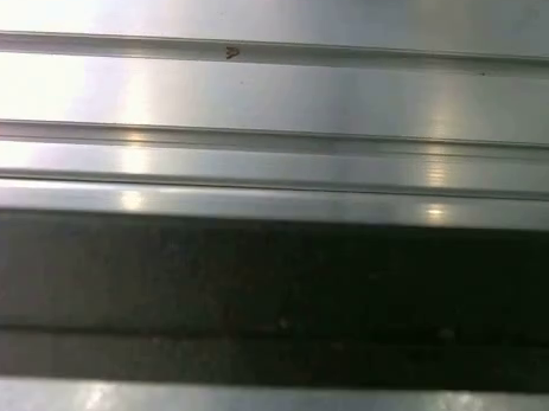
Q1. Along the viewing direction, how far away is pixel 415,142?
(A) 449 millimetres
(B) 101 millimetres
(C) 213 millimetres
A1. (C)

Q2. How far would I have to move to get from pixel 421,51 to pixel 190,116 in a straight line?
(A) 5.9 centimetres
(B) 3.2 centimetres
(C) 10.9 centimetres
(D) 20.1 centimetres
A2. (C)

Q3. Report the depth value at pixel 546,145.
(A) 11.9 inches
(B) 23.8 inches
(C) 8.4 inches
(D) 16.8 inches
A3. (C)

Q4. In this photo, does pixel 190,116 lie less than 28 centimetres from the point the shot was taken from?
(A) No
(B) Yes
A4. (B)

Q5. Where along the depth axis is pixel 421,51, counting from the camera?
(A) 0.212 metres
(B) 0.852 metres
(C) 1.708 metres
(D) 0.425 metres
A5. (A)

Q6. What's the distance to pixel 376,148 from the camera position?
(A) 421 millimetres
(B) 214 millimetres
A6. (B)

